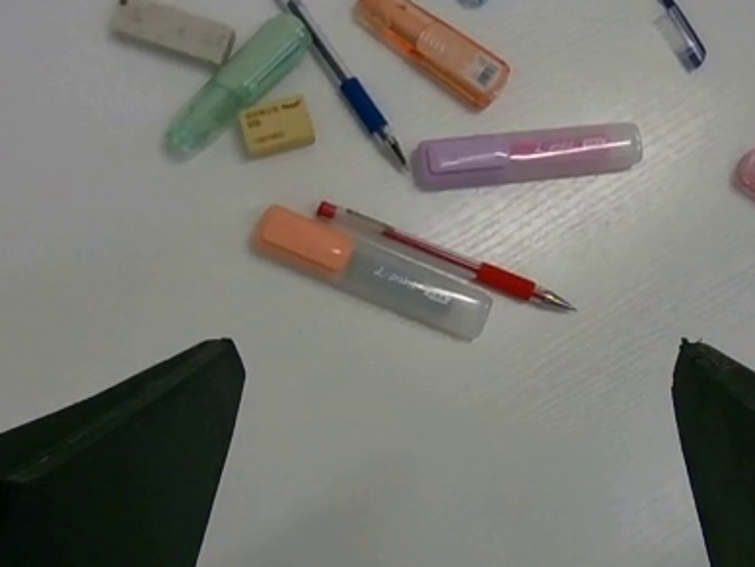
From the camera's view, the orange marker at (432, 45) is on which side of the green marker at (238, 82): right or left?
right

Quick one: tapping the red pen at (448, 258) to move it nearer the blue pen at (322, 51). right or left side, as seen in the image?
right

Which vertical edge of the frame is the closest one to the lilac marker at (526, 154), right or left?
right

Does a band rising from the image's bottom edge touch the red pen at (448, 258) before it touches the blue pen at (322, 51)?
yes

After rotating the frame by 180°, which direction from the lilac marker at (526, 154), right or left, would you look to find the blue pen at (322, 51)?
right

